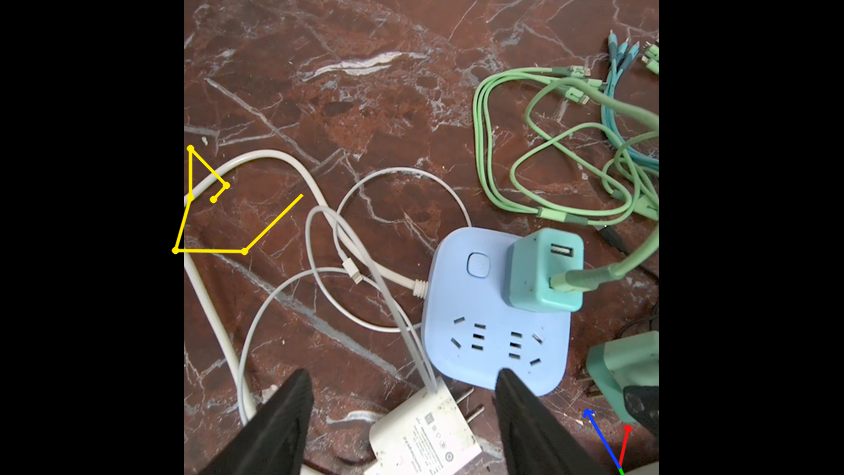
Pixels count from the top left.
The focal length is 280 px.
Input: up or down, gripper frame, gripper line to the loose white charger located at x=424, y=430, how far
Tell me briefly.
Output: Target offset 97 mm down.
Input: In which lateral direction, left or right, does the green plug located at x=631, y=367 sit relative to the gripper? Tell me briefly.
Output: Should be right.
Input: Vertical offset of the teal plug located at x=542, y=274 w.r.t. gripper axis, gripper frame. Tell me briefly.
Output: About 2 mm up.
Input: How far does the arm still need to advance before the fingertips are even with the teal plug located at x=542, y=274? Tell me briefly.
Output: 58 mm.
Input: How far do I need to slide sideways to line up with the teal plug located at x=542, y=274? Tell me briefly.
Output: 75 mm right, approximately.
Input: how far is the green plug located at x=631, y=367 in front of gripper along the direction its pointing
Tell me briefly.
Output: 56 mm forward.
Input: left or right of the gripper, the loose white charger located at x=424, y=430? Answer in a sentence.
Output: Pretty sure it's right.
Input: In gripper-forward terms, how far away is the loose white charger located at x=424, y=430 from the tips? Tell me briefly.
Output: Close to 41 mm.
